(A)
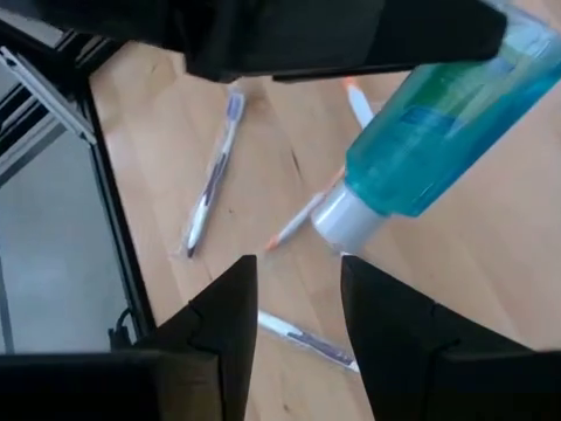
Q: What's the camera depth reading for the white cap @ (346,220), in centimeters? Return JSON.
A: {"answer_cm": 12.8}
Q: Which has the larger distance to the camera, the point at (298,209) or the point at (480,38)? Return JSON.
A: {"answer": "point at (298,209)"}
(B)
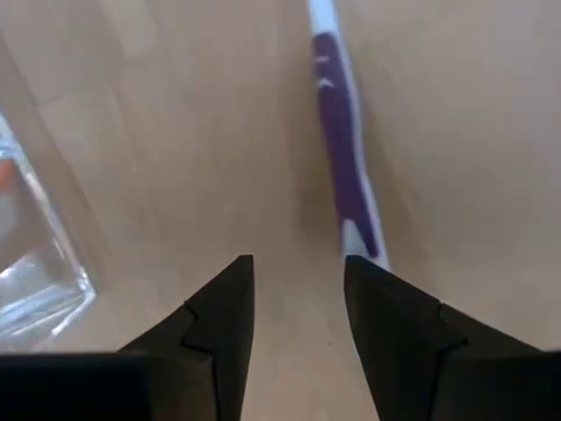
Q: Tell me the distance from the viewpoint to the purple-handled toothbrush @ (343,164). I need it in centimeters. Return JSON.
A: {"answer_cm": 11.0}
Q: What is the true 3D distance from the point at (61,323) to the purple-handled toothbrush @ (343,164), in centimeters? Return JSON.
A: {"answer_cm": 11.4}
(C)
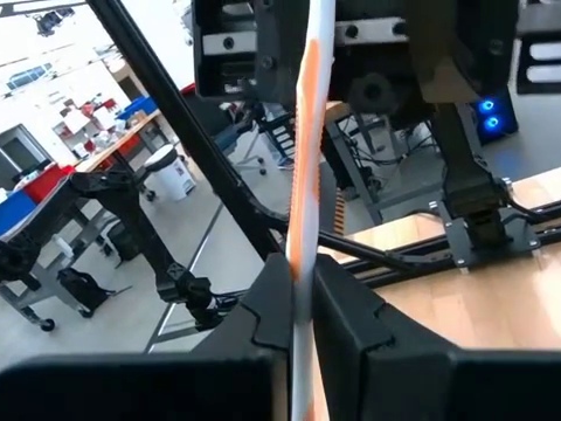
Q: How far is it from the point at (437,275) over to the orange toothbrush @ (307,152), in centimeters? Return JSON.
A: {"answer_cm": 64.4}
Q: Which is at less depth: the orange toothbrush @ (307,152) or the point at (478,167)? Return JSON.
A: {"answer": "orange toothbrush @ (307,152)"}
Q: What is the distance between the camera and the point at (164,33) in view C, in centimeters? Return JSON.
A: {"answer_cm": 501.5}
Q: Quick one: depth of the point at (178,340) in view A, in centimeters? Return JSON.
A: {"answer_cm": 6.0}
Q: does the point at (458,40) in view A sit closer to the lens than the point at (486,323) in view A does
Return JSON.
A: {"answer": true}
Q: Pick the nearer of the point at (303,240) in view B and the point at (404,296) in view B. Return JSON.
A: {"answer": "point at (404,296) in view B"}
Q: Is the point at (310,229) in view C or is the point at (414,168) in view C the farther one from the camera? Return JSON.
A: {"answer": "point at (414,168) in view C"}
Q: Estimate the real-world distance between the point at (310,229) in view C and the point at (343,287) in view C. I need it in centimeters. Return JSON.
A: {"answer_cm": 2.0}
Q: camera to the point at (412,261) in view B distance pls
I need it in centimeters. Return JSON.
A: {"answer_cm": 11.6}
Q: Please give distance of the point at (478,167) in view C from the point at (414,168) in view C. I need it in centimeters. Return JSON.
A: {"answer_cm": 173.4}
